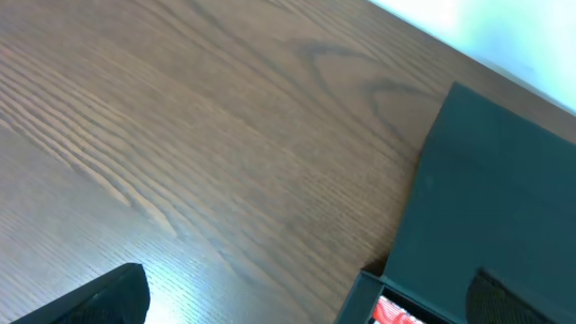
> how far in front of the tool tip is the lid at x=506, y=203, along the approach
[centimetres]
23.9 cm
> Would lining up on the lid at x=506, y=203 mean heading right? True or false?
true
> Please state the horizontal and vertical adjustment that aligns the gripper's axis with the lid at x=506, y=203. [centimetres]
right: 21.3 cm, then down: 13.0 cm
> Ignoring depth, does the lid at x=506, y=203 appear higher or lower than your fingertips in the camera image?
higher
